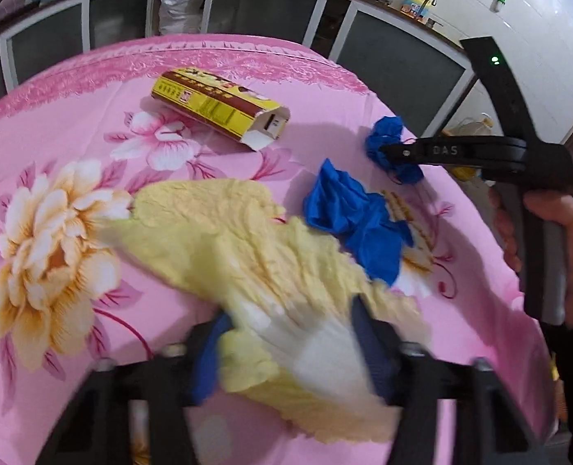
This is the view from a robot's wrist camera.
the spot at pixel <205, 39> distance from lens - 335 mm.
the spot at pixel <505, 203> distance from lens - 134 mm.
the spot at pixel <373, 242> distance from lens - 153 mm.
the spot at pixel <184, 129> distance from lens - 185 mm.
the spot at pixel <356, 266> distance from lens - 151 mm.
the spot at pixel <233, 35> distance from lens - 386 mm.
